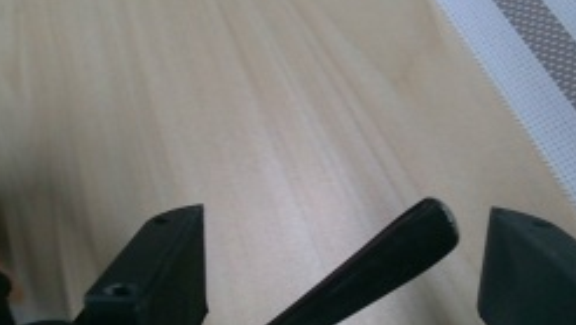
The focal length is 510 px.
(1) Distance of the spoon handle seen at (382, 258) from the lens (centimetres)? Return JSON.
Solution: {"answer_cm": 8.9}
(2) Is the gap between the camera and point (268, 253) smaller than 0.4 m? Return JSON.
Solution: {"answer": true}
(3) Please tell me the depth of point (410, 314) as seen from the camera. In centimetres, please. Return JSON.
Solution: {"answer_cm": 14.9}
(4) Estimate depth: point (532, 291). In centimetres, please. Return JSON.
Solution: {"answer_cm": 7.9}
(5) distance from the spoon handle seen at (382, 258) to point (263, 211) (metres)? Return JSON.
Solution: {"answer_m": 0.098}
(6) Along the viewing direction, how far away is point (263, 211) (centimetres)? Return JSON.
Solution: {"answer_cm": 18.4}
